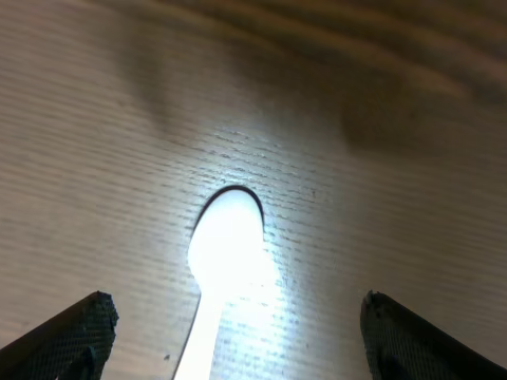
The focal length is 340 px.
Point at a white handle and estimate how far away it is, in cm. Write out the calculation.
Position in the image: (200, 357)
Edges: (189, 335), (215, 343)
Apparent span = √((215 − 189)² + (343 − 335)²) = 27 px
Physical span ≈ 1.5 cm
Depth = focal length × physical span / apparent span = 340 × 1.5 / 27 = 18.9 cm
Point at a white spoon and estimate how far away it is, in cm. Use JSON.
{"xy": [227, 238], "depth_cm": 16.2}
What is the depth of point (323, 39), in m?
0.13
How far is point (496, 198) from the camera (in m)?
0.15
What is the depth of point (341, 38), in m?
0.13
